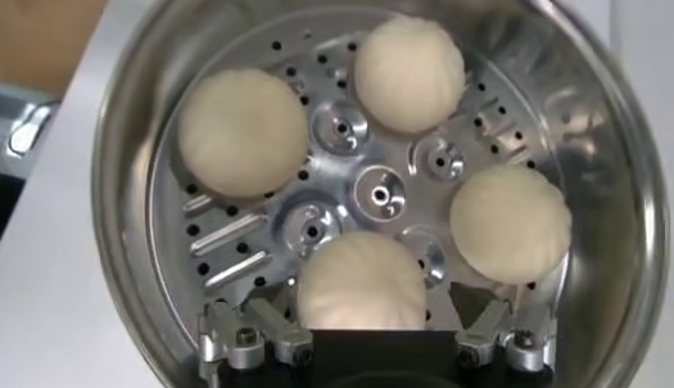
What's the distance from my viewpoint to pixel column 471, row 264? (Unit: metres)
0.266 metres
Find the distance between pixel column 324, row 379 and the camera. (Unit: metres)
0.138 metres
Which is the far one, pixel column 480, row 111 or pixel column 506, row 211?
pixel column 480, row 111
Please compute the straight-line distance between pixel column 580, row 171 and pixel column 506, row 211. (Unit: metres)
0.080 metres
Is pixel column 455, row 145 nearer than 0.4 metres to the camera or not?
yes
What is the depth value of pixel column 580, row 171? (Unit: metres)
0.278 metres
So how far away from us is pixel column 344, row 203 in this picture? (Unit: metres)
0.269 metres
